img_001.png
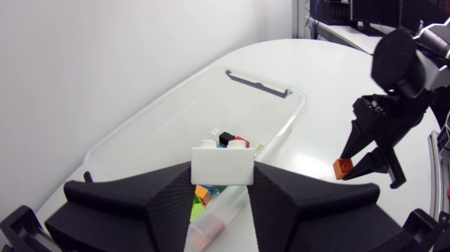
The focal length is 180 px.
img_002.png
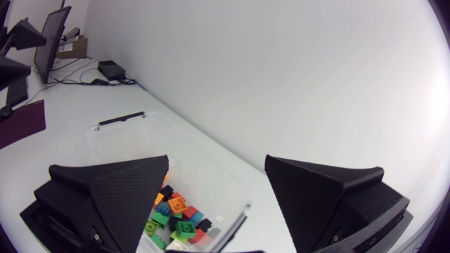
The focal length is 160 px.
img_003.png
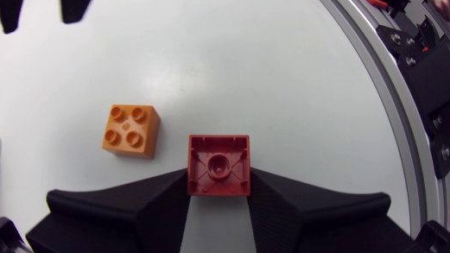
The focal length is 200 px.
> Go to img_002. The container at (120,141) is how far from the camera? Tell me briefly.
Somewhere near 11.4 inches.
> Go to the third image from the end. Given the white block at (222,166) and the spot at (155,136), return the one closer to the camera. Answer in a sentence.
That's the white block at (222,166).
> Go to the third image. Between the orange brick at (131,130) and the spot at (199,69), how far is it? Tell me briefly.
Straight line: 2.9 inches.
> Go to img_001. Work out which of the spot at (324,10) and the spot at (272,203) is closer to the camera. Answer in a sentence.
The spot at (272,203) is the nearer one.
